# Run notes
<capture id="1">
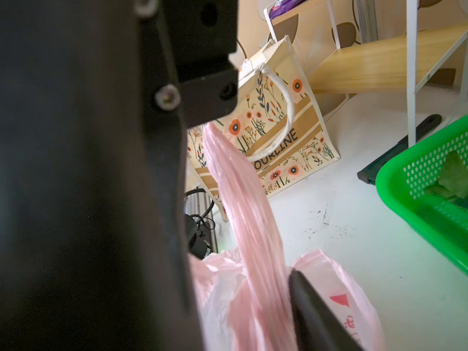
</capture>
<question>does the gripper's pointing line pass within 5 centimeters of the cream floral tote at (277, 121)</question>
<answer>no</answer>
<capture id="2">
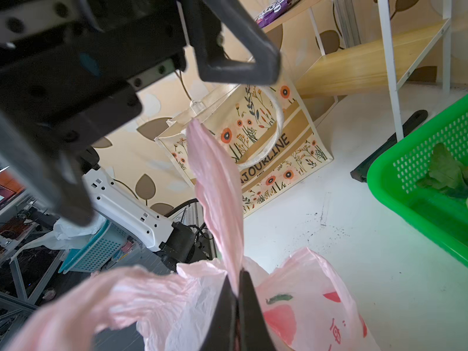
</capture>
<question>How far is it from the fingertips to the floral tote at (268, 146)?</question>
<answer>~35.1 centimeters</answer>
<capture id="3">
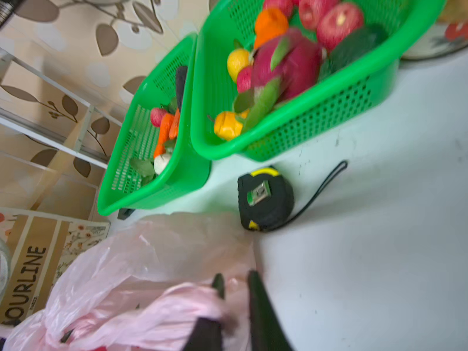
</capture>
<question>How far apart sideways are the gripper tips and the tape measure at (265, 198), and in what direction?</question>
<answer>right 3.6 centimeters</answer>
